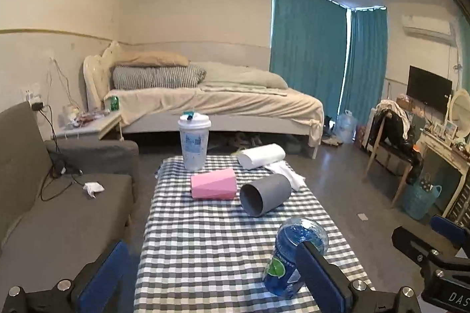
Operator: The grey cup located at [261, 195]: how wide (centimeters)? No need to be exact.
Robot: My estimate is 7 cm.
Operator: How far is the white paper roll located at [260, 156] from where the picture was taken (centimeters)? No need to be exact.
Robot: Close to 58 cm.
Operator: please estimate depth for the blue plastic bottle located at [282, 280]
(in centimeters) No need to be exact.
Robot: The camera is 24 cm from the blue plastic bottle located at [282, 280].
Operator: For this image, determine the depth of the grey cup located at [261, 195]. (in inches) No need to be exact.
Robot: About 15 in from the camera.
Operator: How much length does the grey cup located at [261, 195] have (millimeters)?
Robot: About 116 mm.
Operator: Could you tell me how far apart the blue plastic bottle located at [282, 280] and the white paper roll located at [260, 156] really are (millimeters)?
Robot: About 402 mm.
